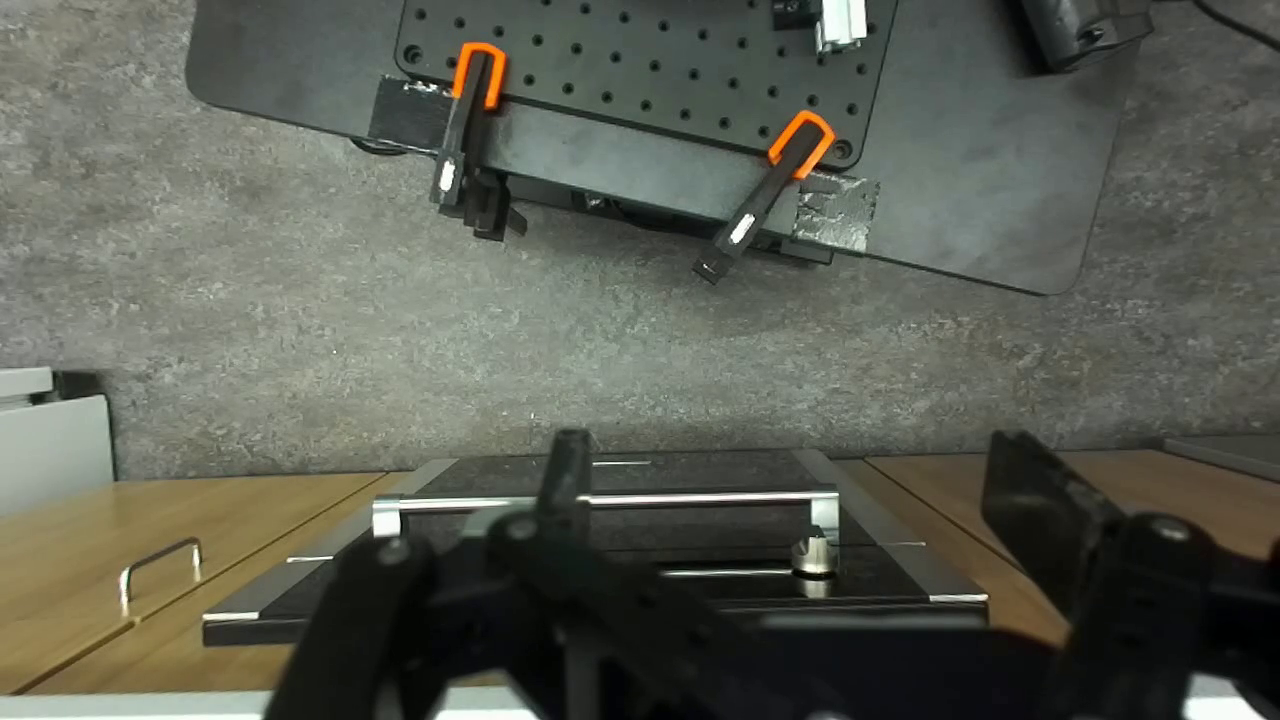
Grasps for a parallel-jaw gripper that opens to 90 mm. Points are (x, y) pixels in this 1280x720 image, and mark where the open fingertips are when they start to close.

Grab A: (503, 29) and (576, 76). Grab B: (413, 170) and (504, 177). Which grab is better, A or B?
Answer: B

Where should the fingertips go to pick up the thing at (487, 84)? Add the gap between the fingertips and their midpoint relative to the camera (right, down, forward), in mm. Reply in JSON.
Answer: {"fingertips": [[440, 126], [496, 141]], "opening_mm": 38, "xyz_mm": [-115, -150, 483]}

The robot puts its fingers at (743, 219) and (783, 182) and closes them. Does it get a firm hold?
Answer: No

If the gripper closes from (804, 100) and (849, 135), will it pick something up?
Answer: No

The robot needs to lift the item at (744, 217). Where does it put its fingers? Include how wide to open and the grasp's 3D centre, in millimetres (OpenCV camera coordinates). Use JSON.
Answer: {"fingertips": [[746, 173], [792, 208]], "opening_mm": 37, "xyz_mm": [81, -109, 469]}

